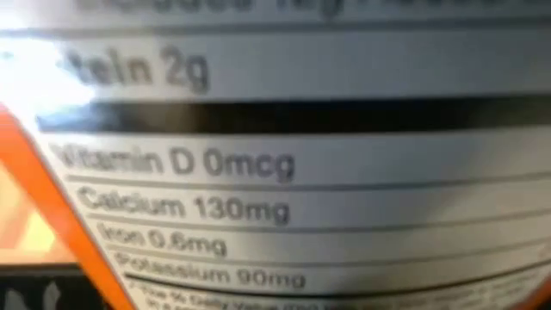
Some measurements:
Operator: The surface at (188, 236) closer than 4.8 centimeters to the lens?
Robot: yes
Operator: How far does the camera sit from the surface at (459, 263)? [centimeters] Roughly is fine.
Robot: 3
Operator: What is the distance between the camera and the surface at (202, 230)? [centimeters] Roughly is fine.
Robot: 3
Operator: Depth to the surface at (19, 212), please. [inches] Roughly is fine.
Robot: 11
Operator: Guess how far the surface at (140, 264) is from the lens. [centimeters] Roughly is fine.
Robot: 4
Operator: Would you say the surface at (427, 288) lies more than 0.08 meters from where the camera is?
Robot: no
